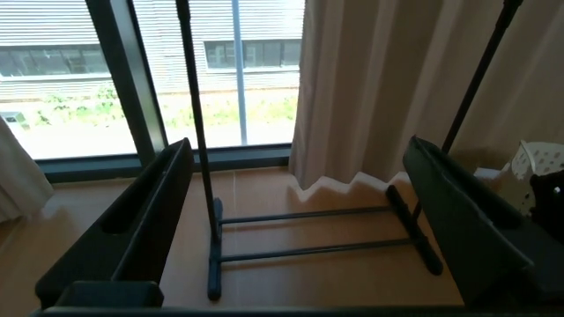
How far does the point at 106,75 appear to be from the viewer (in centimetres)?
111.2

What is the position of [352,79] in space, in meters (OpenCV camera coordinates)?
(0.253, -0.274, 1.019)

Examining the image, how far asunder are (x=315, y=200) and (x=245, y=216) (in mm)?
326

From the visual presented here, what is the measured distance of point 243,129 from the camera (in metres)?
1.361

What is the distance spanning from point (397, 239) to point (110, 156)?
4.288ft

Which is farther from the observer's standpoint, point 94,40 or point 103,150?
point 103,150

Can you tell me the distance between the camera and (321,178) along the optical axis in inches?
53.62

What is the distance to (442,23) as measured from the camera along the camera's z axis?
0.912 m

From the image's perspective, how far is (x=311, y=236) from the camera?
1147 mm

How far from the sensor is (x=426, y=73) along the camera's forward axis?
3.298 ft

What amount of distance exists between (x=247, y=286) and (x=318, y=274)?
9.87 inches

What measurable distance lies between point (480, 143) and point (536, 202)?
46.3 cm

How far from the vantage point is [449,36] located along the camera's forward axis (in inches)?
39.31

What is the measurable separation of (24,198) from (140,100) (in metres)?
0.587

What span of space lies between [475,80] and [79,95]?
54.28 inches

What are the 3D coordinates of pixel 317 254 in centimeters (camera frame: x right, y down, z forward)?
(14.0, 36.2, 107.8)

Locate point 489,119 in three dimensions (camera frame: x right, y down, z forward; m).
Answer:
(0.853, -0.154, 1.170)

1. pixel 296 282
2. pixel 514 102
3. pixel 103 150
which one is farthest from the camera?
pixel 103 150

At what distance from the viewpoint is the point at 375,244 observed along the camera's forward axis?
1.101m

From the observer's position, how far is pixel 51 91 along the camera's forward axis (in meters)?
1.122

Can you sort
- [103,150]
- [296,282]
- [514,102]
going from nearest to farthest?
[296,282] < [514,102] < [103,150]

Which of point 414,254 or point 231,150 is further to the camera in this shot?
point 231,150
